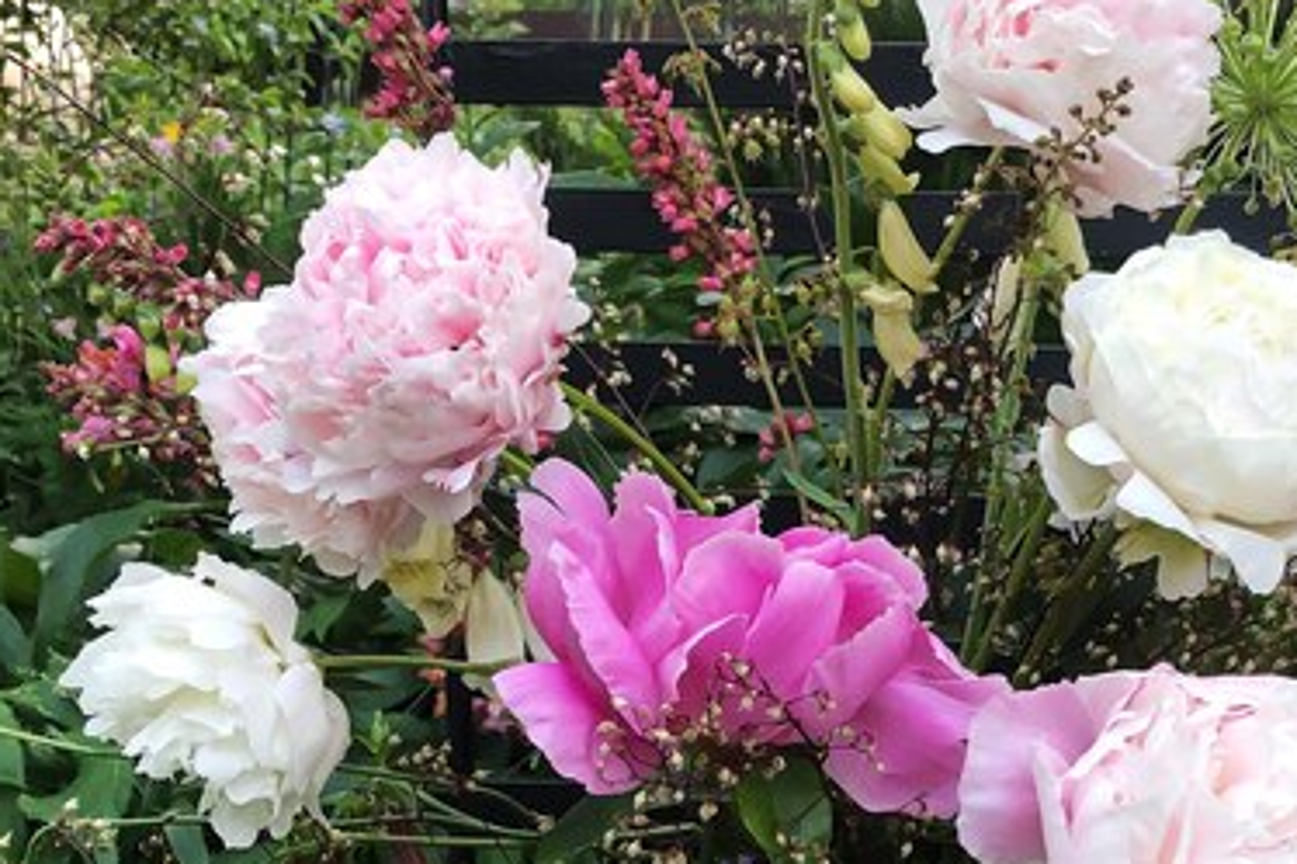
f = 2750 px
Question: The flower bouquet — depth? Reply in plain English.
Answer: It's roughly 88.0 cm from the lens.

